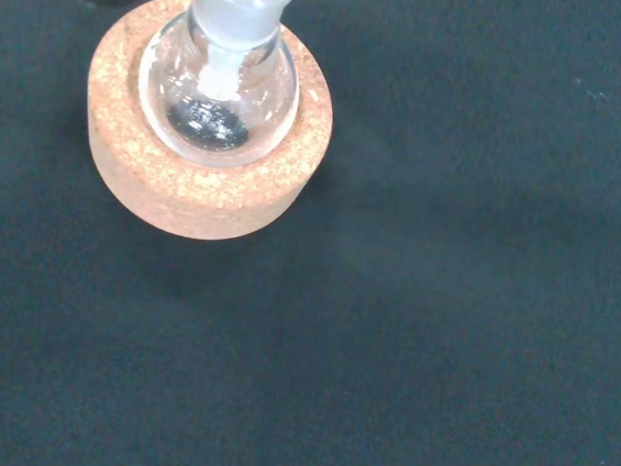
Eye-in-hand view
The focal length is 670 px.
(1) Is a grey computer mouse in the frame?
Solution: no
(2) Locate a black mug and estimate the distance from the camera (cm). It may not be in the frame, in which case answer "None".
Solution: None
